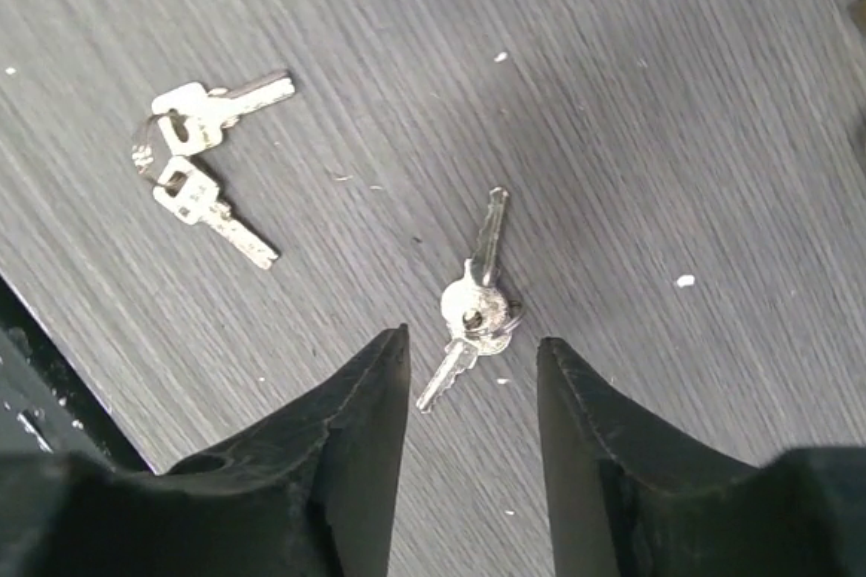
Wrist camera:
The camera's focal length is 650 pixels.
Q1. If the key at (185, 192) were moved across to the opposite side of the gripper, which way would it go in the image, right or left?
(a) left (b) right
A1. b

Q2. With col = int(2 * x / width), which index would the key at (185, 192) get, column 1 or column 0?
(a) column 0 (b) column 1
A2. a

